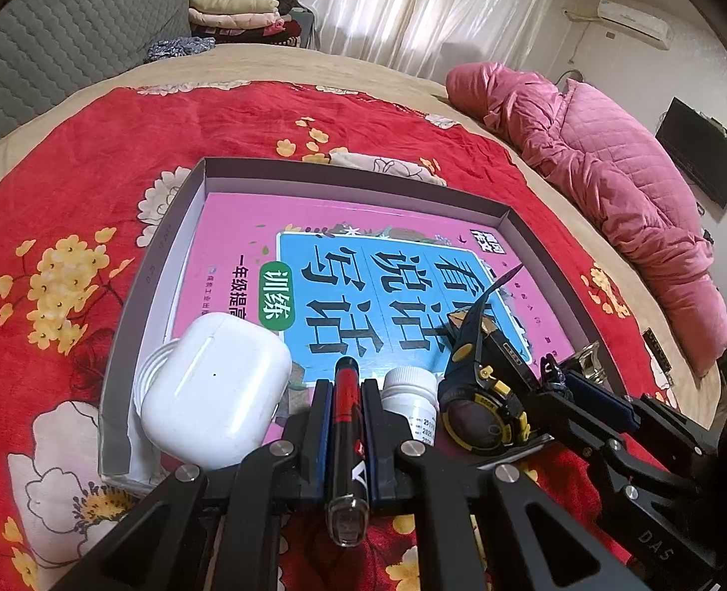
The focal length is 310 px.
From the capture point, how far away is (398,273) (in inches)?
8.24

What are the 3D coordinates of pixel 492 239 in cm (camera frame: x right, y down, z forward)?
(13.1, -5.8, 28.8)

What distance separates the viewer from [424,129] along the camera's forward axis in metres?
0.494

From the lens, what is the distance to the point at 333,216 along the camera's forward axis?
0.234 meters

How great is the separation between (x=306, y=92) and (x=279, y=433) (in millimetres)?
561

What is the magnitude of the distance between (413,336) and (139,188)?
238 mm

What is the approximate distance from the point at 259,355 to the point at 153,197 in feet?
0.589

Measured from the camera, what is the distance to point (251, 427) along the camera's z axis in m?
0.086

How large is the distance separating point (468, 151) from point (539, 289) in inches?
13.02

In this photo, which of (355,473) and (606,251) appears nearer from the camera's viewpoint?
(355,473)

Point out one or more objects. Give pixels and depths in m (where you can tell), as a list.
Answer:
- shallow grey cardboard box lid (161, 240): 0.141 m
- red floral blanket (78, 171)
- small white plastic bottle (409, 395): 0.122 m

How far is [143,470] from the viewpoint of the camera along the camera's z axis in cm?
8.2

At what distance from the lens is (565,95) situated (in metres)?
0.706

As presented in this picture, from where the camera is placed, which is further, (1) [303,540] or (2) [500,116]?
(2) [500,116]

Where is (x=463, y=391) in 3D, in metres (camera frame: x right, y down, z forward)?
(0.043, 0.040, 0.121)

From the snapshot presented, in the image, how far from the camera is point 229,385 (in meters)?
0.090

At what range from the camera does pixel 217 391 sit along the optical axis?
8.7cm

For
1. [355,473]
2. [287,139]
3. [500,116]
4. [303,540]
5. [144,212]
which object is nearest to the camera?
[355,473]
